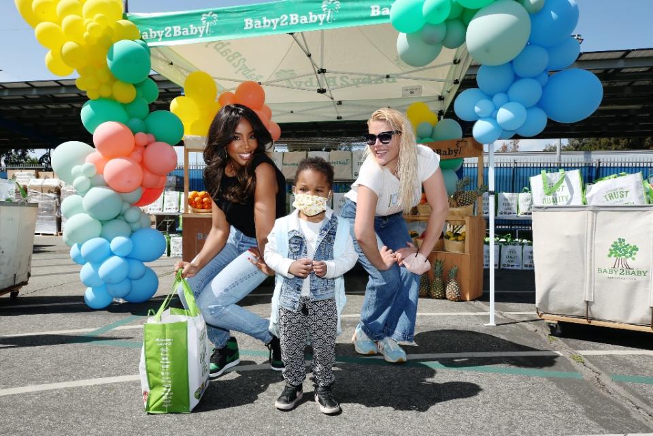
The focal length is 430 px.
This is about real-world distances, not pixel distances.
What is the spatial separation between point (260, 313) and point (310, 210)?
2.84m

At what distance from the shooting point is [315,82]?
8805 mm

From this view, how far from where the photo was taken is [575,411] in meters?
2.55

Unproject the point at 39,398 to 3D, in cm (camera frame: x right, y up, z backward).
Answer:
(-186, -117, -276)

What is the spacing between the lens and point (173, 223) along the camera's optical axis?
13.6 meters

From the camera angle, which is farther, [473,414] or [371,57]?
[371,57]

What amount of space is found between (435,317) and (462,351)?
1194 mm

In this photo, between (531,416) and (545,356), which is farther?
(545,356)

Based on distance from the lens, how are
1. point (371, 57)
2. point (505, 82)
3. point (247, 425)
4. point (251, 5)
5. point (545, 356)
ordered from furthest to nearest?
point (371, 57) > point (251, 5) > point (505, 82) > point (545, 356) > point (247, 425)

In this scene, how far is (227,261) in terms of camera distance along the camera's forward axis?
3244mm

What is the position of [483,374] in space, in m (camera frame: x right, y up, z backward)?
(1.16, -1.15, -3.15)

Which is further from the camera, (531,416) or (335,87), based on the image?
(335,87)

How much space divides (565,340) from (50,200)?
17269 millimetres

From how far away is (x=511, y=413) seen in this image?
253 cm

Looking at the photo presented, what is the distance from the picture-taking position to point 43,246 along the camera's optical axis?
42.4ft

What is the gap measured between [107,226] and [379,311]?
357 cm

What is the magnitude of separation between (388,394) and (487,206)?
9088mm

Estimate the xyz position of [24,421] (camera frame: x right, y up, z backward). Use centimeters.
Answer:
(-175, -117, -246)

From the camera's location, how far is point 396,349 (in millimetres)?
3396

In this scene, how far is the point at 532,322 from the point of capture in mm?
4625

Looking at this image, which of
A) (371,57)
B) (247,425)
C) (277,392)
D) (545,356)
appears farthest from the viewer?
(371,57)

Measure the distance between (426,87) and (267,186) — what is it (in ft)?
22.3

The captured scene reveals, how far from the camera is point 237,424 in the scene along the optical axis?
2414 millimetres
